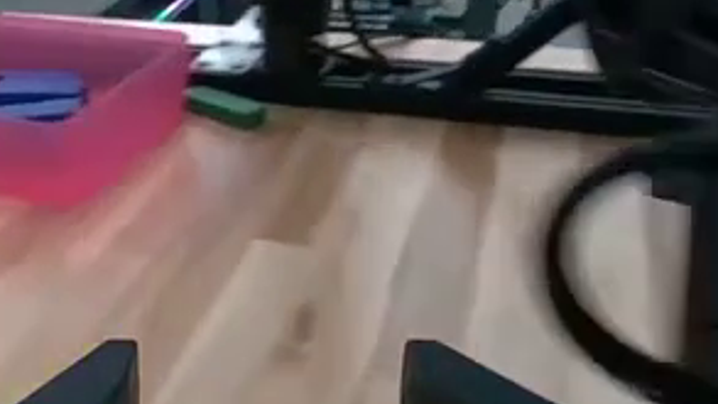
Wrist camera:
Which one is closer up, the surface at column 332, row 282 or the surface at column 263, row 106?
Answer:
surface at column 332, row 282
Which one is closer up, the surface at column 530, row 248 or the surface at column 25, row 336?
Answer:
surface at column 25, row 336
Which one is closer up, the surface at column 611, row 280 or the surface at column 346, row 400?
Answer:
surface at column 346, row 400
